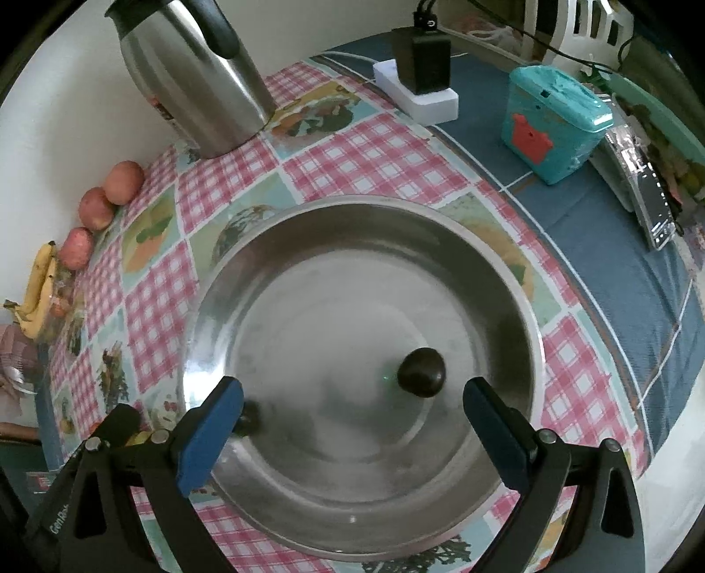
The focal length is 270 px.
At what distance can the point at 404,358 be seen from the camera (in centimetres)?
16.8

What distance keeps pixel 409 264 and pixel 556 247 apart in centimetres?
12.2

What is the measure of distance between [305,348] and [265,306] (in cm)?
4.4

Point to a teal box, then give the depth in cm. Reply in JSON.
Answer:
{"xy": [551, 128], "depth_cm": 12.7}

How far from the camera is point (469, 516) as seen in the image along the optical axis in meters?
0.102

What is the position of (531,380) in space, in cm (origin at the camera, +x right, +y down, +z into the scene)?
(9.7, 4.2, 11.8)

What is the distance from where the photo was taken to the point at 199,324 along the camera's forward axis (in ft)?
0.573

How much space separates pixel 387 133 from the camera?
0.719ft

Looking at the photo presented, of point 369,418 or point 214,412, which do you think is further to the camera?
point 369,418

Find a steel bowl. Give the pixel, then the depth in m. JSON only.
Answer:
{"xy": [507, 282], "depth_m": 0.133}

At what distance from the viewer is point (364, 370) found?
171 millimetres

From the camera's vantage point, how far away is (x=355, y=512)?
14.1 cm

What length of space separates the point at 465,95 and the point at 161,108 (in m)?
0.343

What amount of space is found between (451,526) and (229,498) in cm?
14.0

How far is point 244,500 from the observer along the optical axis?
0.136 metres

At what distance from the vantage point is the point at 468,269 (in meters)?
0.152

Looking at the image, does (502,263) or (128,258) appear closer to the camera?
(502,263)

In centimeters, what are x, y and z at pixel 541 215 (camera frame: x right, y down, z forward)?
(15.4, -7.1, 17.1)
